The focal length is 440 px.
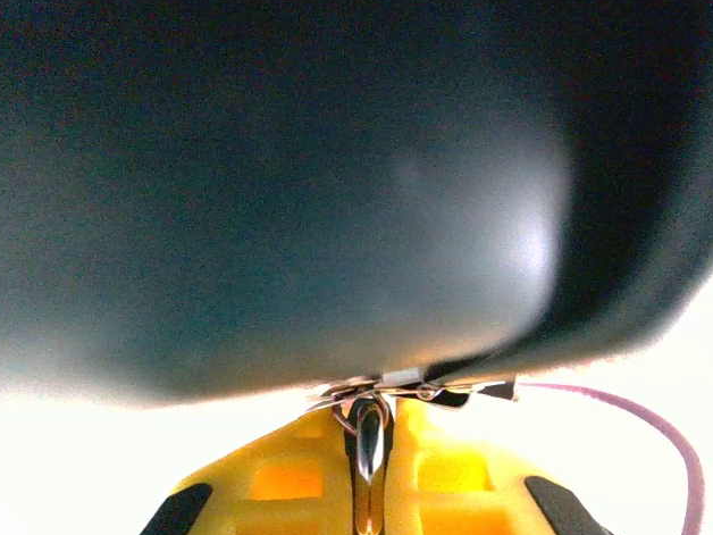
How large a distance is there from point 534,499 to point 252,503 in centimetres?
3.8

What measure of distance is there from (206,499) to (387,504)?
2.5 cm

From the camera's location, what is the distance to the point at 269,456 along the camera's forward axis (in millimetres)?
72

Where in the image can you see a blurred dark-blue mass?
(330, 200)

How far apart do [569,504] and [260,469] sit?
45 mm

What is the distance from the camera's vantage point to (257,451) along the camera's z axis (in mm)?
73

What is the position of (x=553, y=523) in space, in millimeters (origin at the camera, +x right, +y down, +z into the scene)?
(24, 32, 54)

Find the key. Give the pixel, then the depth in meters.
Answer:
(369, 454), 0.073 meters

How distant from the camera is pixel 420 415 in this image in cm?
8.5

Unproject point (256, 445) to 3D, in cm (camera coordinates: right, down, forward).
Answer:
(-1.7, 3.0, 7.4)

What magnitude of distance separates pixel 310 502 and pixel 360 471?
1.4 centimetres

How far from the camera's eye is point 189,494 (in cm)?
6.1

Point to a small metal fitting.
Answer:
(383,389)

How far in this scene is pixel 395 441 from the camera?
75 mm

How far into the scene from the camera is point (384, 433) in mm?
78

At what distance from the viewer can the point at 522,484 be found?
62mm

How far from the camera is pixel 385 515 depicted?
57mm
